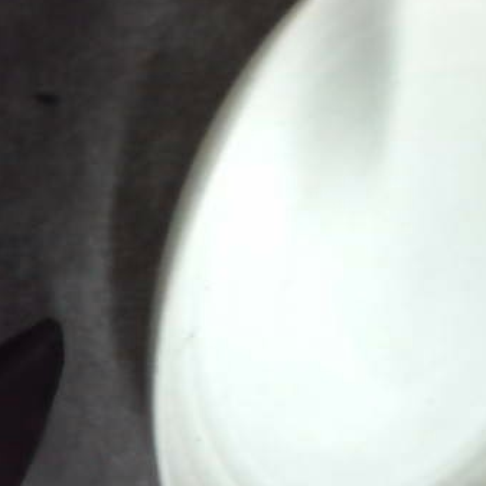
Input: how far is the hand from the white plate located at (x=452, y=155) at the finger tips
Roughly is fine.
Output: About 9cm.
